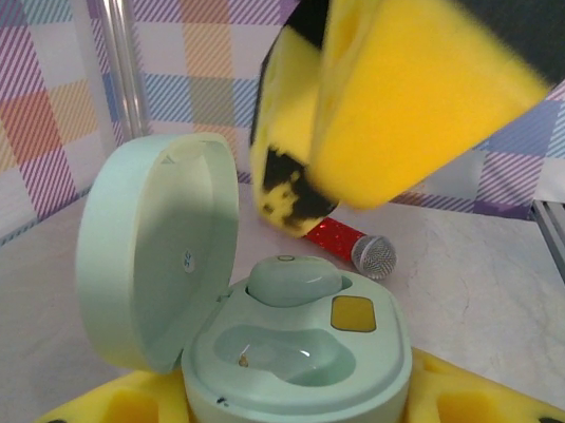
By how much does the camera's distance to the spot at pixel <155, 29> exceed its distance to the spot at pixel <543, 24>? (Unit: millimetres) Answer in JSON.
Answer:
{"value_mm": 671}
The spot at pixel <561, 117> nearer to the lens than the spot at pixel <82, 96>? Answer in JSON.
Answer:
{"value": true}
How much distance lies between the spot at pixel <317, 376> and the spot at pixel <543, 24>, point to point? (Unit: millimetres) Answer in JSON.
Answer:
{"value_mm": 68}
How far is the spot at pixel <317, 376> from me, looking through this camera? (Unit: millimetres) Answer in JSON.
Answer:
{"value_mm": 66}
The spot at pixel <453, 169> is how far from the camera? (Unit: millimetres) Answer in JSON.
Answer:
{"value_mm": 690}
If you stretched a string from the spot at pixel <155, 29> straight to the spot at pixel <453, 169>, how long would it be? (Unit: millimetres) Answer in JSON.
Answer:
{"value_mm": 570}
